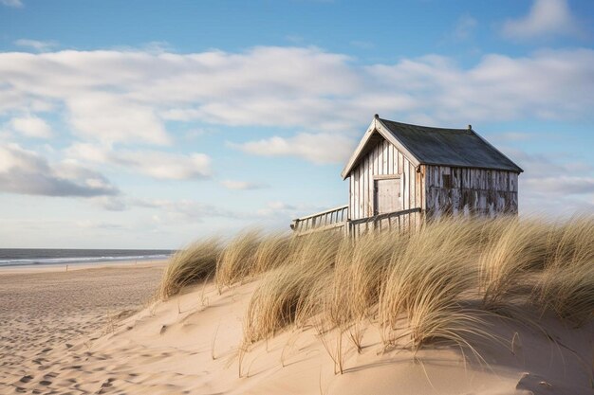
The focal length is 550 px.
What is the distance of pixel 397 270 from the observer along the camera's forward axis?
5469 millimetres

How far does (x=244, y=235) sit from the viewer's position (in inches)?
410

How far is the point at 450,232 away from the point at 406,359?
3.75m

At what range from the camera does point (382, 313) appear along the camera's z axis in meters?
5.08

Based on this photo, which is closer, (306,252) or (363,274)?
(363,274)

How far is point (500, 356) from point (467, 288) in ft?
3.08

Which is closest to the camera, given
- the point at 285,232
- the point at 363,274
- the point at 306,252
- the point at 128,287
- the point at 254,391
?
the point at 254,391

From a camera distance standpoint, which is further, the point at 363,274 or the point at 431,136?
the point at 431,136

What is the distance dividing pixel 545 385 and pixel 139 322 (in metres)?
6.60

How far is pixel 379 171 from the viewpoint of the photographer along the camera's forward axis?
1429 centimetres

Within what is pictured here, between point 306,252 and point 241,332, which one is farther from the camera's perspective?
point 306,252

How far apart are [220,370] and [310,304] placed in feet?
3.94

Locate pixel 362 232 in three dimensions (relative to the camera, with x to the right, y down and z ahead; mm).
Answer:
(1269, 676, 10516)

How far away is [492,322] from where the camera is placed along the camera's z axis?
527cm

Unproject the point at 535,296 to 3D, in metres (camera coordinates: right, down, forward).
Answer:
(2.55, 1.06, 5.84)

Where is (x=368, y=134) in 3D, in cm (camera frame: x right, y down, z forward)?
(185, -162, 1414)

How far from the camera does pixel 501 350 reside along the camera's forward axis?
190 inches

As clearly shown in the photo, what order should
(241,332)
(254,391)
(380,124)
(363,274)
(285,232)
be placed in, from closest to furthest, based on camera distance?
(254,391)
(363,274)
(241,332)
(285,232)
(380,124)

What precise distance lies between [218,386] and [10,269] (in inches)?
1303

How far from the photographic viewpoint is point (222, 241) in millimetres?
10922

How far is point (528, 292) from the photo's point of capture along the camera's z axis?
20.0ft

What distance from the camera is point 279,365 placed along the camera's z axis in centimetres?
532

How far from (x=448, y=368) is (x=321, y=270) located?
3.05 meters
